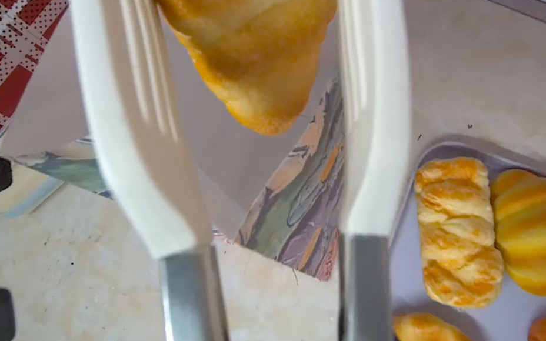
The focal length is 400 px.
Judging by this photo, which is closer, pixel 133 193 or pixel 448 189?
pixel 133 193

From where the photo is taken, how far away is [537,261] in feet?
0.98

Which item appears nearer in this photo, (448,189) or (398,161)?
(398,161)

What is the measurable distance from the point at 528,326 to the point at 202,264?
35.0 cm

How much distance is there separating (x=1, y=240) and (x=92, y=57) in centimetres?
50.7

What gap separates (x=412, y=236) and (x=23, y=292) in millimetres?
406

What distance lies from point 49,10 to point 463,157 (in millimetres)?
552

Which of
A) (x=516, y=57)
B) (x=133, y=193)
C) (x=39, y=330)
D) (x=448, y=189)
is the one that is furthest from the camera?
(x=39, y=330)

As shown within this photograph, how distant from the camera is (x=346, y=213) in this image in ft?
0.21

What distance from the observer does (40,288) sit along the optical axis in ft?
1.45

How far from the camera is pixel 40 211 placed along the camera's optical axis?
46.7cm

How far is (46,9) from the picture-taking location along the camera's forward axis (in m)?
0.53

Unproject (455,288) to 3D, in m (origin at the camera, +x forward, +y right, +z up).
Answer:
(0.304, 0.138, -0.081)

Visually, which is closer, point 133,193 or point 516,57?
point 133,193

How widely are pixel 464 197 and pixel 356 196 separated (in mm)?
288

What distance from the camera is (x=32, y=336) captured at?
0.43 m

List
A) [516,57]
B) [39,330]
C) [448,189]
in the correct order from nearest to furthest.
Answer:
1. [448,189]
2. [516,57]
3. [39,330]

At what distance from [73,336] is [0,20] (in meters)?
0.37

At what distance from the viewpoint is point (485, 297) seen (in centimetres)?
29.9

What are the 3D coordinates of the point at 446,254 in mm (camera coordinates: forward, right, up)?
(311, 136, -59)

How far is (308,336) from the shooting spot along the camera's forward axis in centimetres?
36.5

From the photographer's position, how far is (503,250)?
0.32 metres

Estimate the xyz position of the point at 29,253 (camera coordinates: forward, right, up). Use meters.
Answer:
(0.457, -0.267, -0.083)
